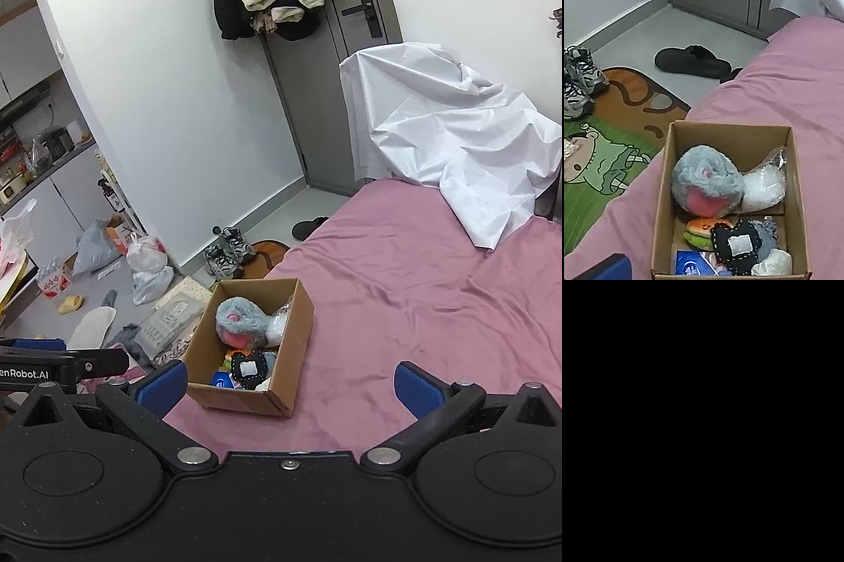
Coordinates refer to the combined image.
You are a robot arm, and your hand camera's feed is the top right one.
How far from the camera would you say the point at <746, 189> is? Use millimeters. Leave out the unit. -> 452
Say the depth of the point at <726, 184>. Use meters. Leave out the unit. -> 0.429
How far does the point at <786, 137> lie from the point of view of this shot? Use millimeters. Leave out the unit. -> 458
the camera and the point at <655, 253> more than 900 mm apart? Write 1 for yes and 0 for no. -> 0
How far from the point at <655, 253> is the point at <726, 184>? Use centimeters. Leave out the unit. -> 11.9
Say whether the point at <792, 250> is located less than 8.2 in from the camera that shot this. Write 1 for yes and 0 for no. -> 0
